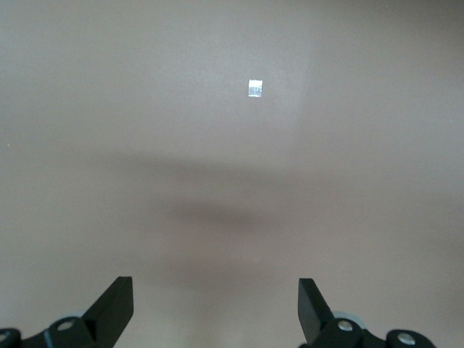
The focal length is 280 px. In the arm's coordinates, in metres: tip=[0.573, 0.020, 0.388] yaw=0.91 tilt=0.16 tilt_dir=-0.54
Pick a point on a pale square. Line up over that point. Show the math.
Pale square: pixel (254, 88)
Where the gripper would land: (224, 159)
Error right in the image ≈ 0.059 m
Error up in the image ≈ 0.131 m
Image right, in the arm's axes = (cos(yaw), sin(yaw)) = (cos(0.91), sin(0.91)) = (0.614, 0.790)
Image up, in the arm's axes = (-sin(yaw), cos(yaw)) = (-0.790, 0.614)
Move = error right × image right + error up × image up = 0.059 × (0.614, 0.790) + 0.131 × (-0.790, 0.614) = (-0.067, 0.127) m
Goal = tip + move = (0.573, 0.020) + (-0.067, 0.127) = (0.506, 0.147) m
Length of the move = √((-0.067)² + 0.127²) = 0.144 m
Already lined up (within 0.02 m)? 0.144 ≥ 0.02, so no
